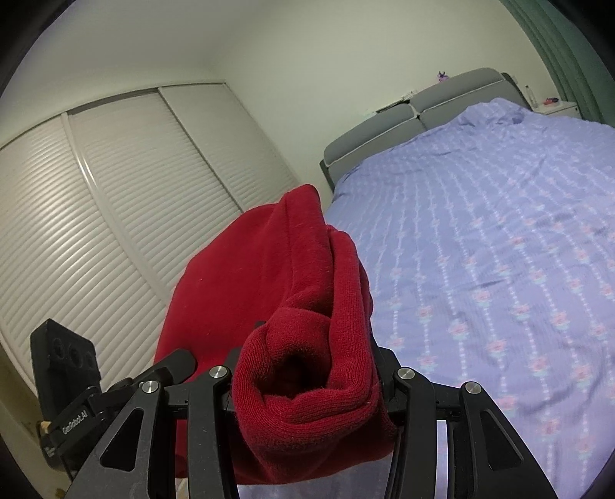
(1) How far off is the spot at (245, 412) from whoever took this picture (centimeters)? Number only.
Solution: 6.2
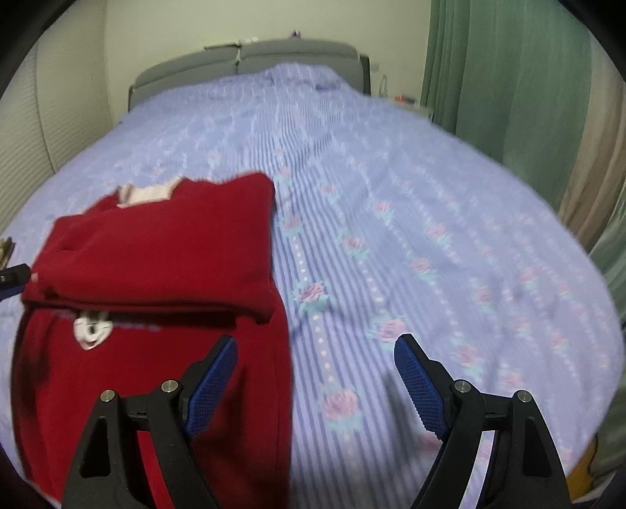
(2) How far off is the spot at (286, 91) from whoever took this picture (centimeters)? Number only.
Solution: 82.0
